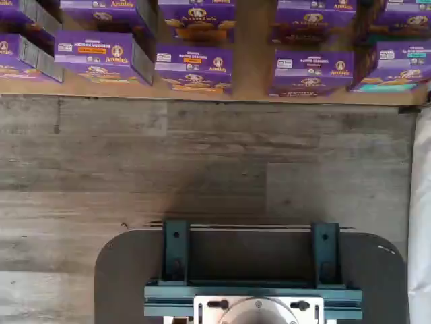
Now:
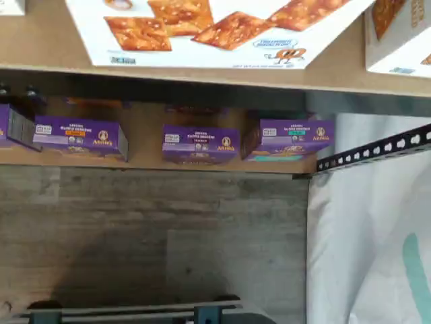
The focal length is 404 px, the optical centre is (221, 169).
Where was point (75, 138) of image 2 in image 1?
[192, 65]
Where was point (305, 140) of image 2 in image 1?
[425, 63]
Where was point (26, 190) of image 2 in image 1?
[138, 123]
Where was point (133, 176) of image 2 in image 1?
[234, 110]
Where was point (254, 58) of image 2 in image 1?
out of view
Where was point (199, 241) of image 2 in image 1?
[298, 174]
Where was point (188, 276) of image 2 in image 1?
[287, 207]
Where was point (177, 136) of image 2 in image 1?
[289, 61]
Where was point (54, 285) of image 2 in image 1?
[164, 210]
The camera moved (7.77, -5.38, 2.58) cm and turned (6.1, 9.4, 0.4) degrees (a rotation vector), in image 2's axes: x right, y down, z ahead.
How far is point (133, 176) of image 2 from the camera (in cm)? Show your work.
Same point in image 1: (234, 110)
Lens distortion: small
Without the rotation = (234, 110) rotated by (-6.1, -9.4, -0.4) degrees = (167, 153)
Shift in x = 167 - 133 = 34 px
Pixels from centre = 167 - 221 = -54 px
Depth = (focal length × move right - pixels from centre × move ahead) / shift = (404 × 7.77 - (-54) × 2.58) / 34 = (3139.08 - (-139.32)) / 34 = 3278.4 / 34 = 96.4 cm
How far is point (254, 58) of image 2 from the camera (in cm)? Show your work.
Same point in image 1: out of view, so can't triangulate
Depth ≈ 25.7 cm
